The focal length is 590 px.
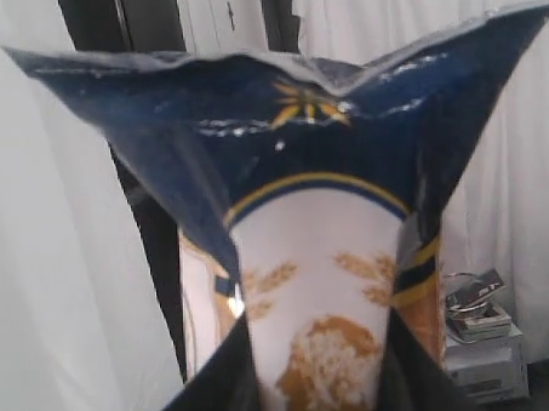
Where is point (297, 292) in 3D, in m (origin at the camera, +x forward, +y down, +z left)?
(0.090, 0.013, -0.004)

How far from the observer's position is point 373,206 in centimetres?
9.3

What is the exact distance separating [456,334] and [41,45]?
1.564 meters

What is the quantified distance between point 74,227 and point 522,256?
1697 mm

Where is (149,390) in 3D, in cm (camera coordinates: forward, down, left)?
(90.2, 27.1, 18.2)

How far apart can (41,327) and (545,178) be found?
5.701 feet

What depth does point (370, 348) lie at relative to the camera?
3.51 inches

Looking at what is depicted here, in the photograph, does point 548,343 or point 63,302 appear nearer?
point 63,302

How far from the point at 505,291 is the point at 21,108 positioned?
179.1 cm

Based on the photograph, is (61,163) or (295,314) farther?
(61,163)

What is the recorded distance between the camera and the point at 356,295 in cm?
9.0

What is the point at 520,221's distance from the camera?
2025mm

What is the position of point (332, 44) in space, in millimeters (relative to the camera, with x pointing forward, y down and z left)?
(2169, -593, -214)

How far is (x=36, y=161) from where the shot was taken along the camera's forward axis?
0.726m

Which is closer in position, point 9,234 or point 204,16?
point 9,234

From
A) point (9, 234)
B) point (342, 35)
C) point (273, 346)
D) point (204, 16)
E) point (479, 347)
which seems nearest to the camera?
point (273, 346)

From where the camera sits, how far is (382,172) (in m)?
0.093

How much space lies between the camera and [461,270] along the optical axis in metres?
2.125

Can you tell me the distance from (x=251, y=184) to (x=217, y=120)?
0.011m

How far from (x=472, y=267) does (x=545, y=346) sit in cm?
36.3

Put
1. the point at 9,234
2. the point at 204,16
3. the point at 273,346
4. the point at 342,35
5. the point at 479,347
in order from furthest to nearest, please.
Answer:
1. the point at 204,16
2. the point at 342,35
3. the point at 479,347
4. the point at 9,234
5. the point at 273,346

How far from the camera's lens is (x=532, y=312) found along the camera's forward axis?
2052mm

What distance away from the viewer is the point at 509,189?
2020mm
